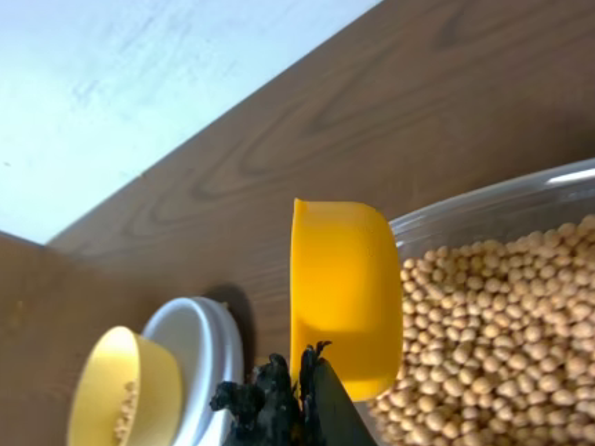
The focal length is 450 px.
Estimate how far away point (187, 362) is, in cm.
36.5
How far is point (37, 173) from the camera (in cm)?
77.3
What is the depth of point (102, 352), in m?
0.398
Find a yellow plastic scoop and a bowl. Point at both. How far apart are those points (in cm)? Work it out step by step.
Yellow plastic scoop: pixel (344, 251), depth ~ 12.6 cm
Bowl: pixel (119, 345), depth ~ 39.6 cm
Gap across the image ~ 18.6 cm
Depth gap = 39.6 - 12.6 = 27.0 cm
Total distance = sqrt(gap across the image**2 + depth gap**2) = sqrt(18.6**2 + 27.0**2) = 32.8 cm
